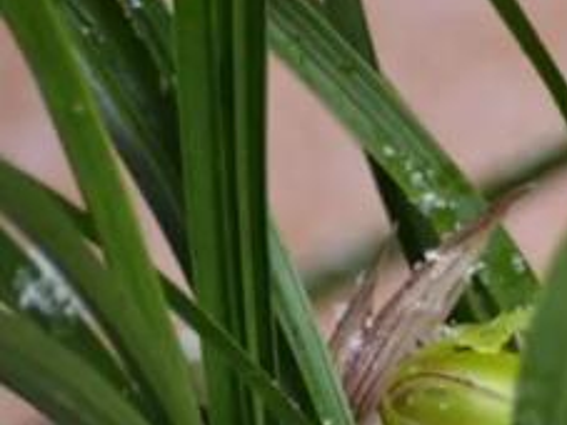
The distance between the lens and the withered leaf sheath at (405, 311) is 44.7 cm.
